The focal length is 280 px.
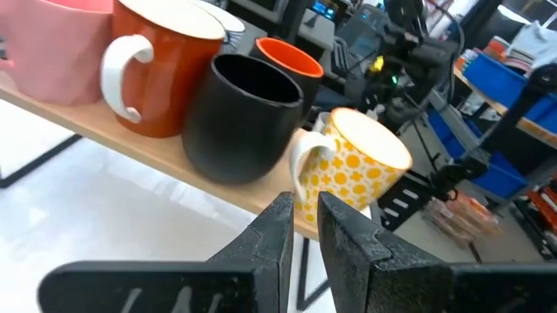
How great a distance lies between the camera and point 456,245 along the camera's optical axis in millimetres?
2377

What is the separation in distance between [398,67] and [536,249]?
340.3cm

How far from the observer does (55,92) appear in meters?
0.263

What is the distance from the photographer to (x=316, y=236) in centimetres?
30.2

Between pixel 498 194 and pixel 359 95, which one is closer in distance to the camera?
pixel 359 95

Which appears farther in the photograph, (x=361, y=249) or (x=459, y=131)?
(x=459, y=131)

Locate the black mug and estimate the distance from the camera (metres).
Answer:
(239, 117), 0.226 metres

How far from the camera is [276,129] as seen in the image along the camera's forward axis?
9.24 inches

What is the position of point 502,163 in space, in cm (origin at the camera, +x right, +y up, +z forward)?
(182.2, -3.6, 228.9)

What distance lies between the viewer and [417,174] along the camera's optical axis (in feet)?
2.845

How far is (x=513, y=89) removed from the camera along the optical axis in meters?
1.948

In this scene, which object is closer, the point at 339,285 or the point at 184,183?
the point at 339,285

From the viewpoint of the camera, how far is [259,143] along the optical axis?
0.784 ft

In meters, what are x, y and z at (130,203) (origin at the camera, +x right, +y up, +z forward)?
(-0.215, -0.063, 0.399)

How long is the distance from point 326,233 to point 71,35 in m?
0.267

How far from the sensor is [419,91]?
0.533 meters

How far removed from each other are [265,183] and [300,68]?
15.6 centimetres

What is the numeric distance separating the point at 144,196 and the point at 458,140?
273.8 centimetres
